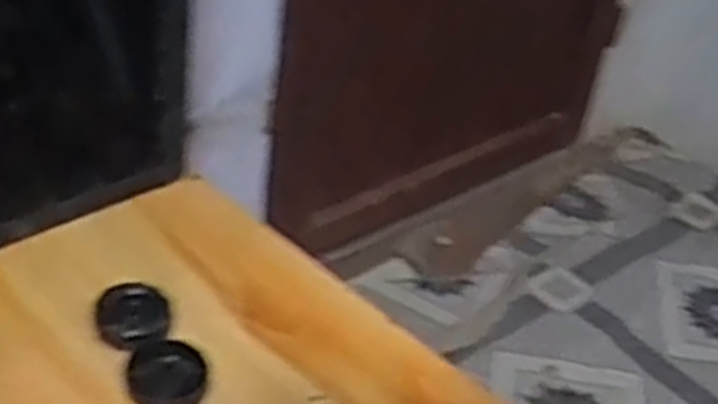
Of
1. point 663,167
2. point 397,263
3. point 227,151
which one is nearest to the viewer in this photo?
point 227,151

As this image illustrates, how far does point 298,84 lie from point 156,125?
0.997 m

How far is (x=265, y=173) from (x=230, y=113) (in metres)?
0.096

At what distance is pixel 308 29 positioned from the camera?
159.2 centimetres

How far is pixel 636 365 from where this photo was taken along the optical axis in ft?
4.783

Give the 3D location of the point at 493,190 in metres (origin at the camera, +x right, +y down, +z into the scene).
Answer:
(0.230, -0.019, 1.728)

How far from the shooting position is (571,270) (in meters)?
1.597

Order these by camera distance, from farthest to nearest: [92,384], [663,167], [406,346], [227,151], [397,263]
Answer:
[663,167]
[397,263]
[227,151]
[406,346]
[92,384]

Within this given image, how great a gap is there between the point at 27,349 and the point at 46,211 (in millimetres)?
115

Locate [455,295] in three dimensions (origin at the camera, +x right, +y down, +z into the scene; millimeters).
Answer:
(146, 141, 1528)

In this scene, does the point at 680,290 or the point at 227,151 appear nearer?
the point at 227,151

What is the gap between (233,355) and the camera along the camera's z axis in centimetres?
58.1

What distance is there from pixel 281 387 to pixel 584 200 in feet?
4.316

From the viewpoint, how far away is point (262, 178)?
1.298 metres

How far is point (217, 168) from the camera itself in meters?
1.291

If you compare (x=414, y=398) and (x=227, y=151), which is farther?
(x=227, y=151)

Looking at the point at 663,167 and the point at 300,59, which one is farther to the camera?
the point at 663,167

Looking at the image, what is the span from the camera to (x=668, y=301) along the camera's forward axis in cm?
160.1

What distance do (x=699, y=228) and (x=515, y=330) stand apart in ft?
1.653

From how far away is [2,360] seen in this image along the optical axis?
559 millimetres

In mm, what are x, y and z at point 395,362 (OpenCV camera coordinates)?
(22, 95, 600)

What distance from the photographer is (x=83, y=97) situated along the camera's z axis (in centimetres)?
68.4

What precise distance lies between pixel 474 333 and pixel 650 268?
35.1 cm
